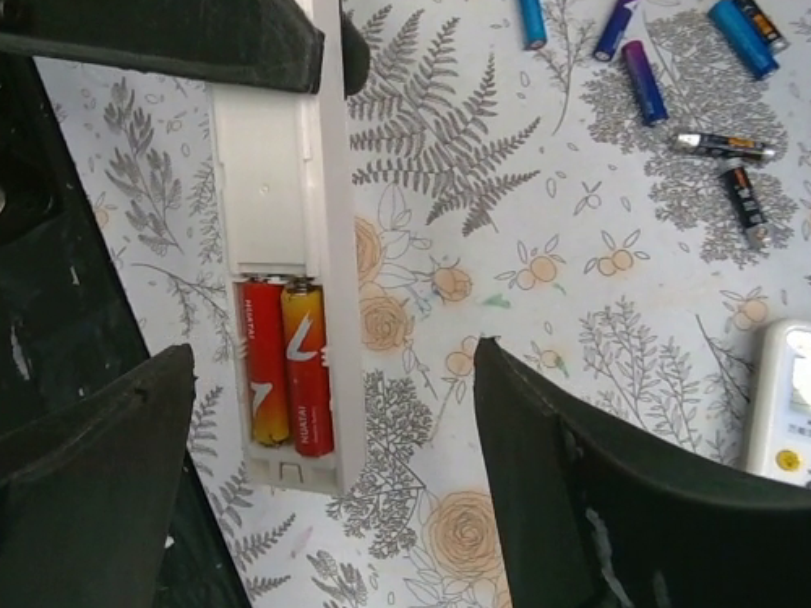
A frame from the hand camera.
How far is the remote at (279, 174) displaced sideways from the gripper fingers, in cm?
Left: 1.2 centimeters
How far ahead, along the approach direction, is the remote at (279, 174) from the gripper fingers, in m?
0.031 meters
